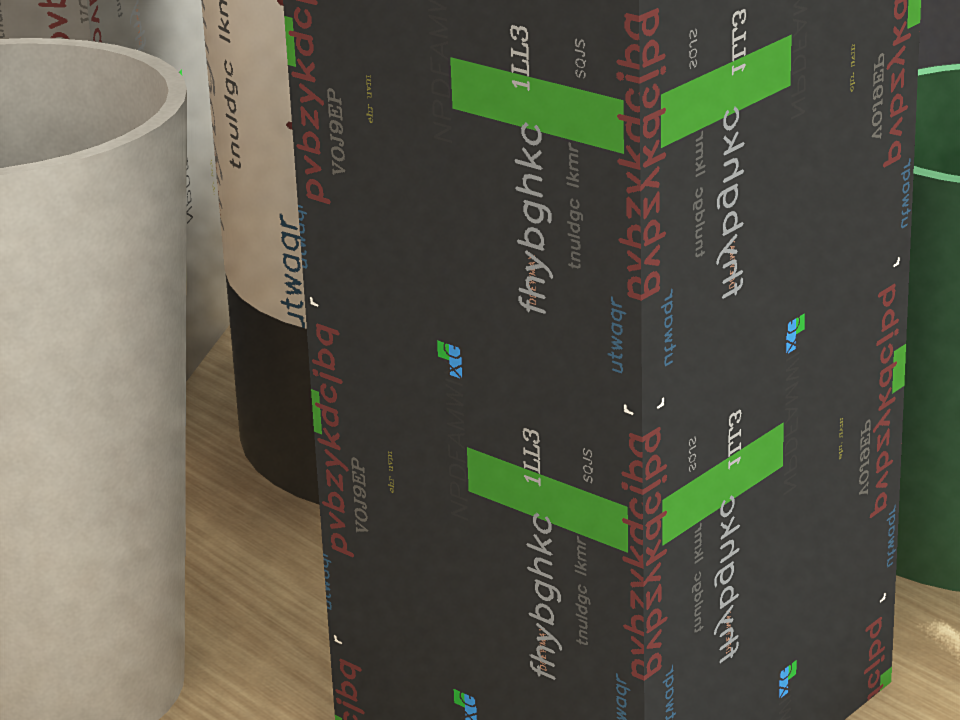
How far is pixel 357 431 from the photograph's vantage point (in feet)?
1.317

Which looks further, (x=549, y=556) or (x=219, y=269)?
(x=219, y=269)

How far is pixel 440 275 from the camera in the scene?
37.5cm

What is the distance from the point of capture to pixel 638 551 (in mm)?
368

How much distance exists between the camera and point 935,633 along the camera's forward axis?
0.457 metres

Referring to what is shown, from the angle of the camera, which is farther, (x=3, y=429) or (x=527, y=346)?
(x=3, y=429)

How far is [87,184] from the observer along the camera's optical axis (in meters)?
0.381

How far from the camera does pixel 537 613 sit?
1.273ft

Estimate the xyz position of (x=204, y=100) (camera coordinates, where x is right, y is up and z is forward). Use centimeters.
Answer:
(-6.2, 5.9, 56.1)

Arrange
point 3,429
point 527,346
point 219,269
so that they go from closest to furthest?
point 527,346, point 3,429, point 219,269

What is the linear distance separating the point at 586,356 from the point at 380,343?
1.68 inches

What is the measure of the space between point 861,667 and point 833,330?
70 mm

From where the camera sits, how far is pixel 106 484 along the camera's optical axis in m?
0.408

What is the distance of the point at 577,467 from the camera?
37.0cm

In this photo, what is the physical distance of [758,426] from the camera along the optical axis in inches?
15.09

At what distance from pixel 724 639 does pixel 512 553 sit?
3.7 centimetres

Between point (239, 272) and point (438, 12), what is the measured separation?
0.516 feet

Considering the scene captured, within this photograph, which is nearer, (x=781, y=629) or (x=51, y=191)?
(x=51, y=191)

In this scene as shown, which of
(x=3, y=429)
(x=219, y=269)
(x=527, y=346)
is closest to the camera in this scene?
(x=527, y=346)

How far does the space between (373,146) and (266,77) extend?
103 mm

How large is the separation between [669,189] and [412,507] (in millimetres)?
79

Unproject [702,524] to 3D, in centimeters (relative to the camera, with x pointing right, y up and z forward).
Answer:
(3.4, -2.5, 37.8)

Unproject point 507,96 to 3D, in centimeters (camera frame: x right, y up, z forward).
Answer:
(0.4, 3.7, 35.3)
